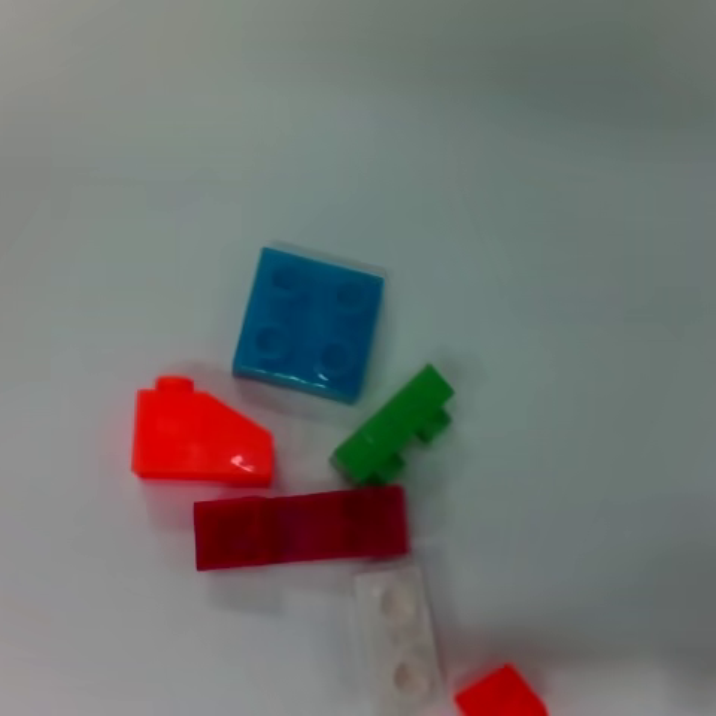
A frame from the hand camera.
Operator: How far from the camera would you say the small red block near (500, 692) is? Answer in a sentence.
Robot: The range from the camera to the small red block near (500, 692) is 20.4 centimetres.
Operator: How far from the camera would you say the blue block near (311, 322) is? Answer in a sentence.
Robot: The range from the camera to the blue block near (311, 322) is 21.6 centimetres.
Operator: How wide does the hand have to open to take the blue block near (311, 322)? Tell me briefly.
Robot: The blue block near (311, 322) has a width of 3.2 centimetres.
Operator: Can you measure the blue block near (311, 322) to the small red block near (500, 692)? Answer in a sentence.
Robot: The estimated distance from the small red block near (500, 692) to the blue block near (311, 322) is 9.5 centimetres.
